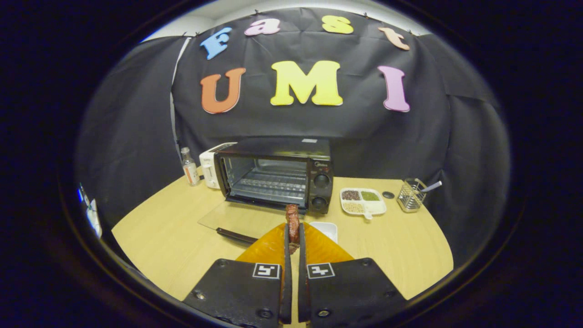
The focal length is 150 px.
Could you estimate how far the pale wooden tabletop at <401, 246> is from the camera?
(A) 0.249 m
(B) 0.072 m
(C) 0.134 m

A

Could you estimate how far the spot at pixel <401, 116> is from the camera?
(A) 0.566 m
(B) 0.280 m
(C) 0.139 m
(D) 1.142 m

A

By what amount is the spot at pixel <374, 129> deeper than the spot at pixel <285, 198>?
(A) 0.084 m
(B) 0.182 m
(C) 0.396 m

B

How far does the camera sit from the spot at pixel <314, 225>?
(A) 0.689 m
(B) 0.155 m
(C) 0.327 m
(D) 1.452 m

C

The pale wooden tabletop at <401, 246> from the spot at pixel <374, 129>, distance?
(A) 0.297 m
(B) 0.606 m
(C) 1.235 m

B

Of the spot at pixel <392, 152> and the spot at pixel <267, 266>, which sits deeper in the scene?
(A) the spot at pixel <267, 266>
(B) the spot at pixel <392, 152>

B

Please give distance of the spot at pixel <314, 225> from the spot at pixel <401, 116>.
(A) 0.717 m
(B) 1.015 m

A

How far is it from the spot at pixel <375, 204> over to the spot at pixel <267, 266>?
(A) 0.315 m
(B) 0.473 m
(C) 0.139 m
(D) 0.209 m

B

